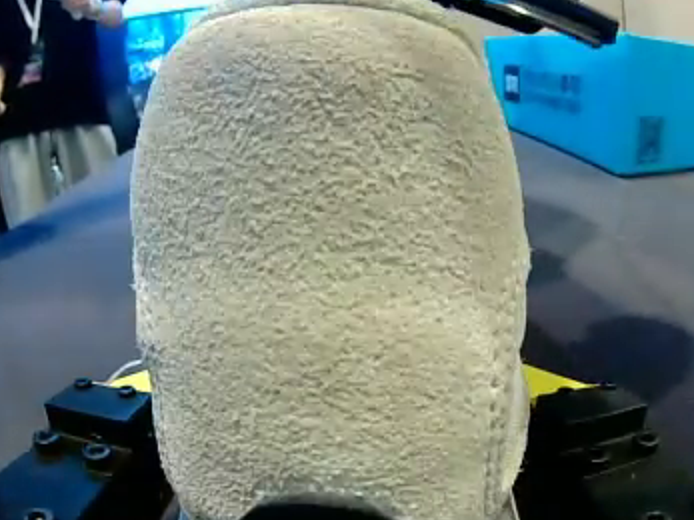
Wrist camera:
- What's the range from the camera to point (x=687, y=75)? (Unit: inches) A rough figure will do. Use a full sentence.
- The distance from the camera to point (x=687, y=75) is 12 inches.
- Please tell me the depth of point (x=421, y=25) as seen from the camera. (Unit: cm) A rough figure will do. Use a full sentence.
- From where the picture was taken, point (x=421, y=25) is about 6 centimeters away.
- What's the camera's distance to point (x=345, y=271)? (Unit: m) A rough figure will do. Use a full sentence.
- Point (x=345, y=271) lies at roughly 0.06 meters from the camera.
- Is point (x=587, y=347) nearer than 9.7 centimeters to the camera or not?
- no
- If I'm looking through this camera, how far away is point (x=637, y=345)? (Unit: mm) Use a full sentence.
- From the viewpoint of this photo, point (x=637, y=345) is 152 millimeters away.
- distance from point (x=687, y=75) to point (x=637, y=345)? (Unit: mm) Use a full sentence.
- The 3D distance between point (x=687, y=75) and point (x=637, y=345) comes to 350 millimeters.
